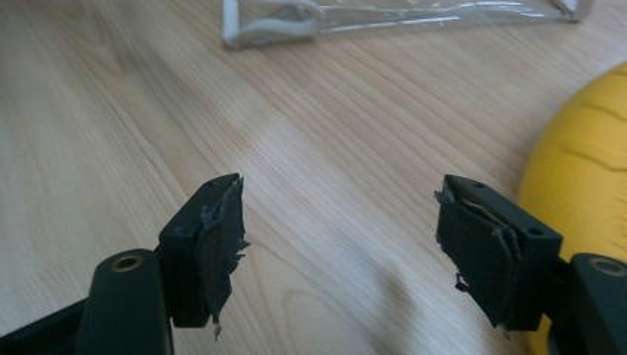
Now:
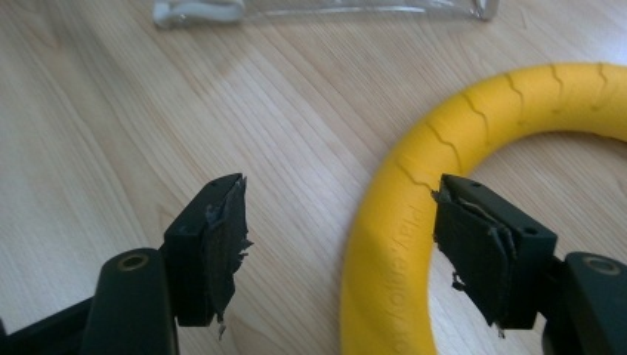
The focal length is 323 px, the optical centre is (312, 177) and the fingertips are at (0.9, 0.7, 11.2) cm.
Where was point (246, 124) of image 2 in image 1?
[339, 136]
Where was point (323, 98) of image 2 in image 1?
[421, 104]
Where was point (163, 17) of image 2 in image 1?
[233, 35]
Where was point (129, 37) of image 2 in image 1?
[197, 59]
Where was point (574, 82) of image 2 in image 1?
out of view
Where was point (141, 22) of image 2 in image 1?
[209, 46]
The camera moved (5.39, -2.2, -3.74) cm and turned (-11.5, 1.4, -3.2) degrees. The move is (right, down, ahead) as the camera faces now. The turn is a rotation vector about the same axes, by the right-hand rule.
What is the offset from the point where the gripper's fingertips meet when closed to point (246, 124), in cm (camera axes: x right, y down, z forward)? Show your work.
Match in image 1: (339, 136)
Lens distortion: small
Corrected for the turn = (339, 136) rotated by (11.5, -1.4, 3.2) degrees = (336, 69)
Parallax in x = 336 - 246 = 90 px
Pixels from centre = 336 - 312 = 24 px
Depth = (focal length * move right - pixels from centre * move ahead) / parallax = (323 * 5.39 - 24 * (-3.74)) / 90 = (1740.97 - (-89.76)) / 90 = 1830.73 / 90 = 20.3 cm
Right of the camera = (x - centre x) * depth / focal length = (246 - 312) * 20.3 / 323 = -4.1 cm
Down from the camera = (y - centre y) * depth / focal length = (124 - 177) * 20.3 / 323 = -3.3 cm
From the fingertips = (right, down, depth) - fingertips = (-4.1, -3.3, 20.3) - (0.9, 0.7, 11.2) = (-5.0, -4.0, 9.1) cm
Between the fingers? no
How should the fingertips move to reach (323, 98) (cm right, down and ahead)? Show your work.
Match in image 1: (421, 104)
Lens distortion: small
Corrected for the turn = (421, 104) rotated by (11.5, -1.4, 3.2) degrees = (425, 39)
Parallax in x = 425 - 323 = 102 px
Pixels from centre = 425 - 312 = 113 px
Depth = (focal length * move right - pixels from centre * move ahead) / parallax = (323 * 5.39 - 113 * (-3.74)) / 102 = (1740.97 - (-422.62)) / 102 = 2163.59 / 102 = 21.2 cm
Right of the camera = (x - centre x) * depth / focal length = (323 - 312) * 21.2 / 323 = 0.7 cm
Down from the camera = (y - centre y) * depth / focal length = (98 - 177) * 21.2 / 323 = -5.2 cm
From the fingertips = (right, down, depth) - fingertips = (0.7, -5.2, 21.2) - (0.9, 0.7, 11.2) = (-0.2, -5.9, 10.0) cm
Between the fingers? no
